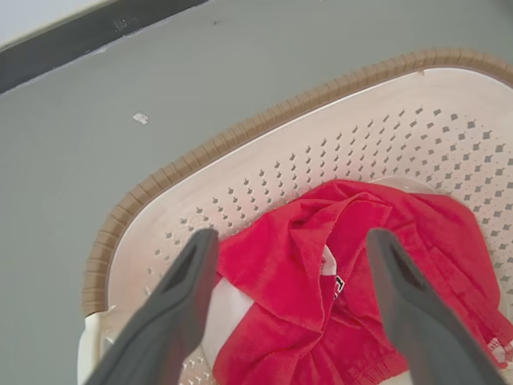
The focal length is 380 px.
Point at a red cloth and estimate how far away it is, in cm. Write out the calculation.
Location: (309, 356)
Edge pixels: (218, 382), (476, 222)
Apparent span = √((476 - 218)² + (382 - 222)²) = 304 px
Real span ≈ 21.9 cm
Depth = focal length · real span / apparent span = 380 · 21.9 / 304 = 27.4 cm
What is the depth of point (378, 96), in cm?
24.5
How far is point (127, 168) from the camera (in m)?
0.375
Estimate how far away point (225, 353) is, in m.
0.272
